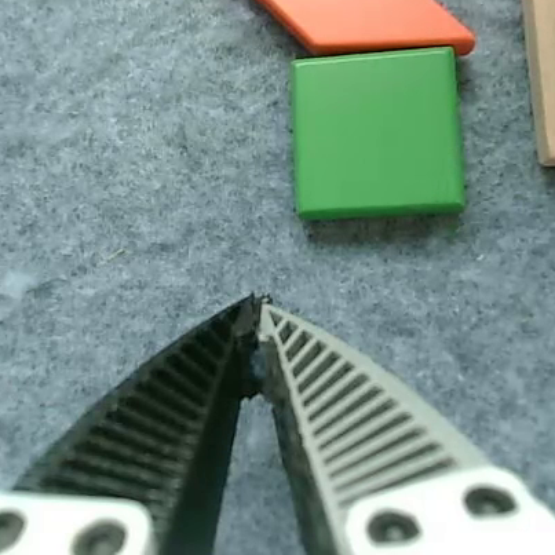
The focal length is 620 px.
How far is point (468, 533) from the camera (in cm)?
7.1
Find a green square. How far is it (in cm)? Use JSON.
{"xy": [378, 131], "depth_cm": 13.0}
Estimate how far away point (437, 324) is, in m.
0.133
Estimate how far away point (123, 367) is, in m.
0.143
